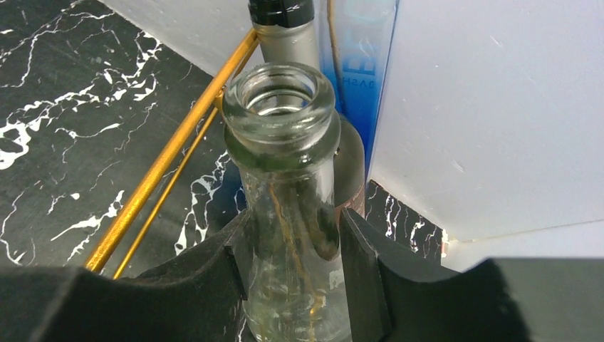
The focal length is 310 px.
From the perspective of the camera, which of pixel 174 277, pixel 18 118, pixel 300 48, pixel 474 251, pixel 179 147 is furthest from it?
pixel 474 251

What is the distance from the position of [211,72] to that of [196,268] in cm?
34.3

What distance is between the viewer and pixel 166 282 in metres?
0.064

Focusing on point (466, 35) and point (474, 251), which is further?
point (474, 251)

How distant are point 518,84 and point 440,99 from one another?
0.072 m

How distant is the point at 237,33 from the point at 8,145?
0.744 feet

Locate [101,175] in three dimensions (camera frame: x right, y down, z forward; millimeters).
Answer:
(-182, 1, 278)

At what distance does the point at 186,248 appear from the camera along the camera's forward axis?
0.297 meters

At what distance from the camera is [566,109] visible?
0.978ft

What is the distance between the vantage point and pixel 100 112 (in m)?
0.295

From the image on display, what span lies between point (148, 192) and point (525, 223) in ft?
1.687

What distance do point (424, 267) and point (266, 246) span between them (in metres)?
0.072

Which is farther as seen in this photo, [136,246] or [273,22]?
[136,246]

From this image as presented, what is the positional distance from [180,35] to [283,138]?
316 mm

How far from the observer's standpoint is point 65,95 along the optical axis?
0.929 ft

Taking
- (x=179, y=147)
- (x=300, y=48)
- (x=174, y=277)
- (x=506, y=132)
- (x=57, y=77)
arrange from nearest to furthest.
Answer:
(x=174, y=277) → (x=179, y=147) → (x=300, y=48) → (x=57, y=77) → (x=506, y=132)

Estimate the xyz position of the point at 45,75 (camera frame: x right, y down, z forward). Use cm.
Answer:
(-23.6, -9.1, 28.0)

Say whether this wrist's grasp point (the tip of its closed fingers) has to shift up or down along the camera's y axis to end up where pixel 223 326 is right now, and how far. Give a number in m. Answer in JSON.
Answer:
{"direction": "down", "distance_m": 0.024}

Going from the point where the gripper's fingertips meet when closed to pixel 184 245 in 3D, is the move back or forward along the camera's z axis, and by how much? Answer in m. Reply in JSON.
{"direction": "forward", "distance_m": 0.147}

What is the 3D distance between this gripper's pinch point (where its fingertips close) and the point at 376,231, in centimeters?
4.9

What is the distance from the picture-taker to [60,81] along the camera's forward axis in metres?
0.285

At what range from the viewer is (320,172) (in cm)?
11.0

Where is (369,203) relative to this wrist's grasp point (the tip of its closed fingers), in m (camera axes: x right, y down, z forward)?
(0.099, 0.024, 0.302)

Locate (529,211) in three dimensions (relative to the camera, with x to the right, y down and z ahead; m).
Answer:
(0.316, 0.052, 0.425)

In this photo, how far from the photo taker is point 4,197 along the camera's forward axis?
0.237 m

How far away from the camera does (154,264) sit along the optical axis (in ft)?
0.912

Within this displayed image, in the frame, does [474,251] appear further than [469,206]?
Yes
